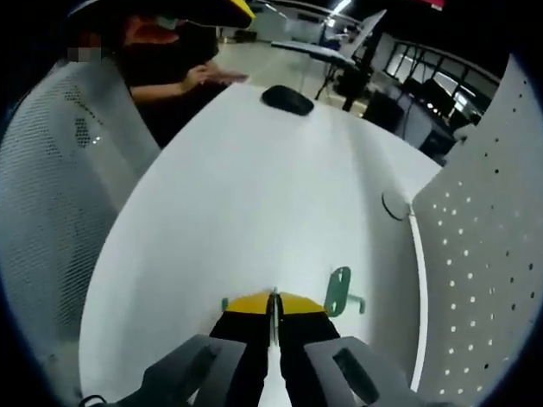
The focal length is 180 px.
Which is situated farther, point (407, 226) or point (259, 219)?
point (407, 226)

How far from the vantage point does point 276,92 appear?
0.288m

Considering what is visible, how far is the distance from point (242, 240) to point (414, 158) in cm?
43.7

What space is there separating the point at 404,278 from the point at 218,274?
19.8cm

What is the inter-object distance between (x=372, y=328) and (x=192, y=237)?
0.614 ft

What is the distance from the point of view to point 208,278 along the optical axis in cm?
13.1

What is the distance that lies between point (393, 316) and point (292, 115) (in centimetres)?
33.4

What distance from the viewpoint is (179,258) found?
0.440 feet

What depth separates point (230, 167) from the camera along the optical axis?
0.199 metres

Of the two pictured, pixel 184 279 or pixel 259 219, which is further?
pixel 259 219

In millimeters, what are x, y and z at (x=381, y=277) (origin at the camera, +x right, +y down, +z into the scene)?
(114, 76, 154)

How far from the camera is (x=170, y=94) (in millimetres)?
463

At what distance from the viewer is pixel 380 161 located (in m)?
0.273

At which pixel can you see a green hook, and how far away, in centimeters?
(331, 303), 12.5 centimeters

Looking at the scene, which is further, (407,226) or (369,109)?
(369,109)

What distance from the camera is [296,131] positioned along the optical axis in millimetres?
267

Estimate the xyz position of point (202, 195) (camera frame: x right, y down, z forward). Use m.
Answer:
(-0.068, -0.008, 0.172)

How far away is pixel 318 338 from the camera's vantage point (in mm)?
57
